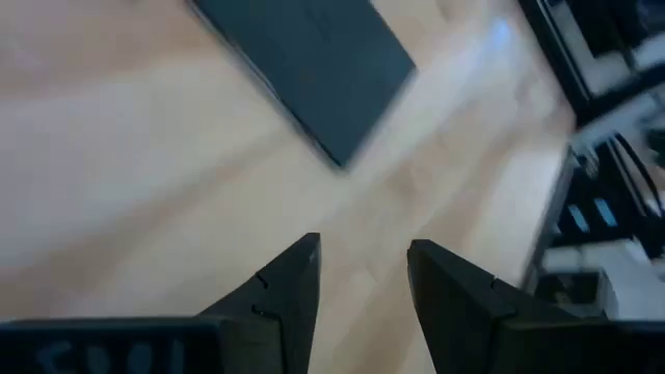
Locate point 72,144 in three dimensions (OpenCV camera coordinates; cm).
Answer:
(-8.9, -1.5, 11.2)

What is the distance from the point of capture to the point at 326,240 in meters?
0.171

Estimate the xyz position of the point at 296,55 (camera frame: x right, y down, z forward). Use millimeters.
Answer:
(-22, -76, 189)

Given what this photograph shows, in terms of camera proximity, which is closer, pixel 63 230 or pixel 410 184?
pixel 63 230

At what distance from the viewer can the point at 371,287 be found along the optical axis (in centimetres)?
18.3

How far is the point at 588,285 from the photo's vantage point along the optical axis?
23.2cm

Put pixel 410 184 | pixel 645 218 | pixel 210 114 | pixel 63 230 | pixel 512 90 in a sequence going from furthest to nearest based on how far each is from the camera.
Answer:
pixel 645 218 > pixel 512 90 > pixel 410 184 > pixel 210 114 > pixel 63 230

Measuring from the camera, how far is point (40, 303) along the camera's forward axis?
0.098 meters

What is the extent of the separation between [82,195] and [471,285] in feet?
0.397

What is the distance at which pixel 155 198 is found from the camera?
0.125 meters

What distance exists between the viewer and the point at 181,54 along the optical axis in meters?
0.146

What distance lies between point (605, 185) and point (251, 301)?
680 millimetres

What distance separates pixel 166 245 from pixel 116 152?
3.8 cm

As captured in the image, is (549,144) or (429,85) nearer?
(429,85)

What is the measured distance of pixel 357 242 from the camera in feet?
0.607

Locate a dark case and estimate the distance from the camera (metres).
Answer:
[311, 62], 0.194 metres

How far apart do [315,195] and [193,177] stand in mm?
61

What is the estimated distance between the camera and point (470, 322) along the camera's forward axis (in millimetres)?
67
